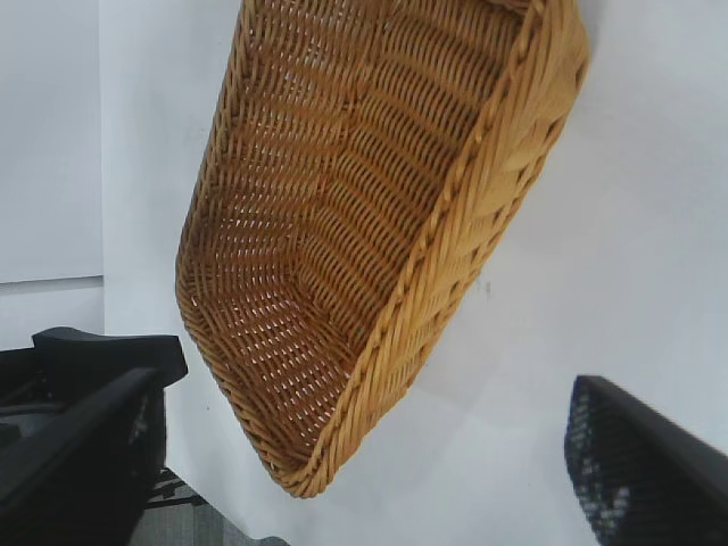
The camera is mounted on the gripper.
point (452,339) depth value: 12.5 inches
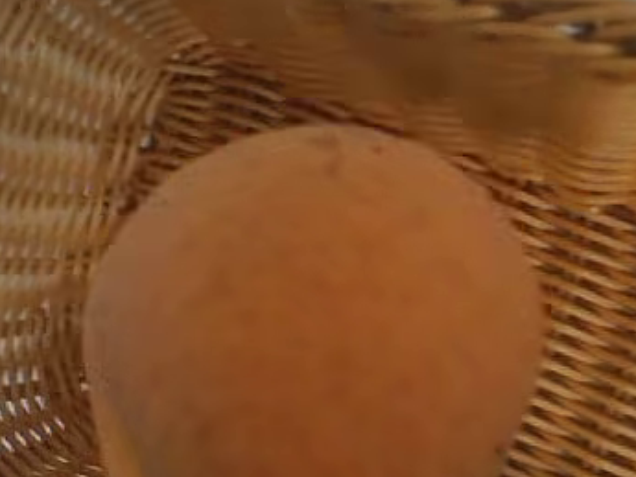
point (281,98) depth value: 11.1 inches
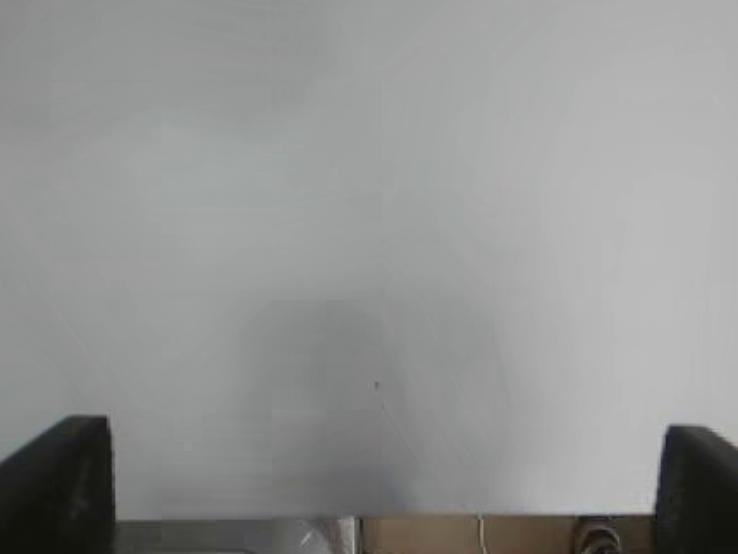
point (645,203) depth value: 11.3 inches
